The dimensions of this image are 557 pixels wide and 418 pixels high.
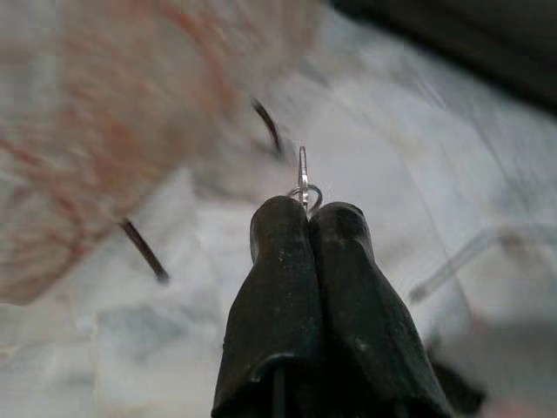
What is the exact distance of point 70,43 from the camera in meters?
0.382

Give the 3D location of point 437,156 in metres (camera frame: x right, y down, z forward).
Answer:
(0.456, -0.165, 1.012)

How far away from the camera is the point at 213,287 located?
31.71 inches

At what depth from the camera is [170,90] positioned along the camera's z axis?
0.546m

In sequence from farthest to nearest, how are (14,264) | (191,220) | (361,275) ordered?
1. (191,220)
2. (14,264)
3. (361,275)

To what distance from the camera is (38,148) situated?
414 millimetres

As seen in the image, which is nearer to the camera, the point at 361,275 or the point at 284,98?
the point at 361,275

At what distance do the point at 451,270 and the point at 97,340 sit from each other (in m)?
0.843

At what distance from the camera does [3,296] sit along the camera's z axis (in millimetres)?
487

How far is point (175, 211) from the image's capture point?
2.887ft

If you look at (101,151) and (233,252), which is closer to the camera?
(101,151)

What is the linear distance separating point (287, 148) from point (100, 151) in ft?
1.864

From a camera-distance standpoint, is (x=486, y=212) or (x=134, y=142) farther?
(x=486, y=212)

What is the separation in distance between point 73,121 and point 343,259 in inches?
18.53

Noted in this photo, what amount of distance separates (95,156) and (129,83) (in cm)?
11.2

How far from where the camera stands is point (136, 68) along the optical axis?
47.2cm

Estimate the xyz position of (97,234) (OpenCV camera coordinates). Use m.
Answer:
(-0.300, 0.035, 0.576)

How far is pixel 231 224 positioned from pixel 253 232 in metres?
0.792

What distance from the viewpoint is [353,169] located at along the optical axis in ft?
3.159

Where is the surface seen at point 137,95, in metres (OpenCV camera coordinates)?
(-0.202, -0.168, 0.499)

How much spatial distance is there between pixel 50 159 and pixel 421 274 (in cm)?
79.5

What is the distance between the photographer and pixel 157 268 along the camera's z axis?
2.554ft

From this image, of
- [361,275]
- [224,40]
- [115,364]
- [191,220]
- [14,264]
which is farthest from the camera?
[191,220]
